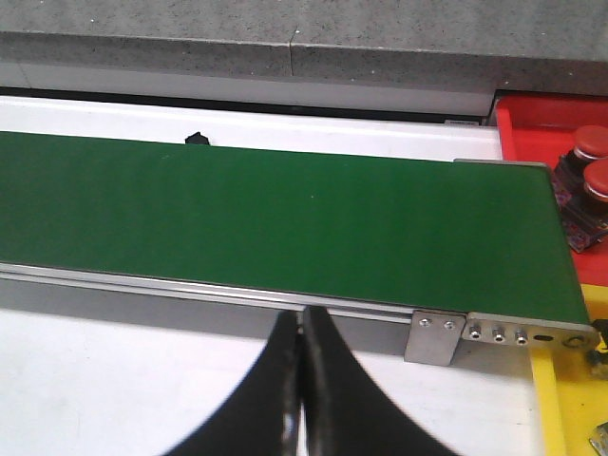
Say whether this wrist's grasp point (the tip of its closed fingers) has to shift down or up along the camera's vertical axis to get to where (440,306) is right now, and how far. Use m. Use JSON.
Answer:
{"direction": "down", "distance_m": 0.026}

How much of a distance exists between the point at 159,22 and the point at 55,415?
0.42m

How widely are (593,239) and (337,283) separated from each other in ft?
0.76

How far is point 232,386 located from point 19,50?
492mm

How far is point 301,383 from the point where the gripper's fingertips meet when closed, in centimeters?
2.9

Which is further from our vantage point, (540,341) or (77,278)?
(77,278)

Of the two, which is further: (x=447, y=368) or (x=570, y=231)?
(x=570, y=231)

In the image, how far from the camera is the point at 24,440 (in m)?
0.33

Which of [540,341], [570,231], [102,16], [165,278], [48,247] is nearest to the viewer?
[540,341]

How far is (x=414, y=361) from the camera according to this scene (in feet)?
1.14

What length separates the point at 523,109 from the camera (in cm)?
50.8

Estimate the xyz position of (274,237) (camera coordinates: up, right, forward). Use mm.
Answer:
(-15, -20, 348)

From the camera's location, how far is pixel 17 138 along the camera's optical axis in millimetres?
446

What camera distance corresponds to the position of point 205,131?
557mm

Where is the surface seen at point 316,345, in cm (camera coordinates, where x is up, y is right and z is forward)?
(-2.5, 0.3, 9.2)

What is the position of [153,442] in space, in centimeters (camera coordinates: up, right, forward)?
(-15.3, -10.0, 32.1)

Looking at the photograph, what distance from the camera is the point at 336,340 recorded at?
95mm

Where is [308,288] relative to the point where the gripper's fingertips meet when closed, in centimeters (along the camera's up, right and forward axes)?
(-1.6, 0.2, 20.0)

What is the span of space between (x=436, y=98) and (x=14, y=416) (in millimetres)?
489

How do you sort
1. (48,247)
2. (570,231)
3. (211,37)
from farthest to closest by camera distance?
(211,37), (570,231), (48,247)

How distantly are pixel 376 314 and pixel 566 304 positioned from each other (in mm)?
119

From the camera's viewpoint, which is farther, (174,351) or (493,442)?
(174,351)

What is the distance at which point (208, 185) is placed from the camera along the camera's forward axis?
0.39 m

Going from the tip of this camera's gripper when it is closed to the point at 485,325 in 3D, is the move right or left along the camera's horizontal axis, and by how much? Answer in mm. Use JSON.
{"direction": "right", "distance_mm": 113}

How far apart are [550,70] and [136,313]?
448 mm

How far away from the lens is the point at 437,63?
48.0cm

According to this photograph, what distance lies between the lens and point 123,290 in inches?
13.33
